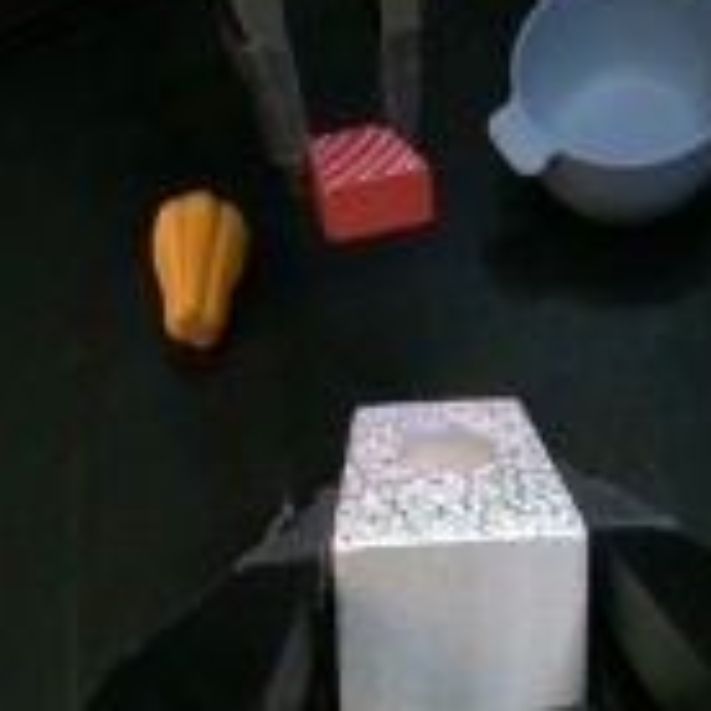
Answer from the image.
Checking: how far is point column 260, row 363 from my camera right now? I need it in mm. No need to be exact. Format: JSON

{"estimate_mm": 444}

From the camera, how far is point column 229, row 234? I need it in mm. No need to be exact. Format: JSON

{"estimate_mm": 458}

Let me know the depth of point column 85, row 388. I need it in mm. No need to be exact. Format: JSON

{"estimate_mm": 468}

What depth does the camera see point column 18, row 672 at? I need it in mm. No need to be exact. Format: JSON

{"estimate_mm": 384}

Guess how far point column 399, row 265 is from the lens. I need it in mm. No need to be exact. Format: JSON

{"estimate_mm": 454}

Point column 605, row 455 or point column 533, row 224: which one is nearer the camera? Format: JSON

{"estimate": "point column 605, row 455"}

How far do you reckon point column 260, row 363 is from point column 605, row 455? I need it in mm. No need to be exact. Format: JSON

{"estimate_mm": 187}

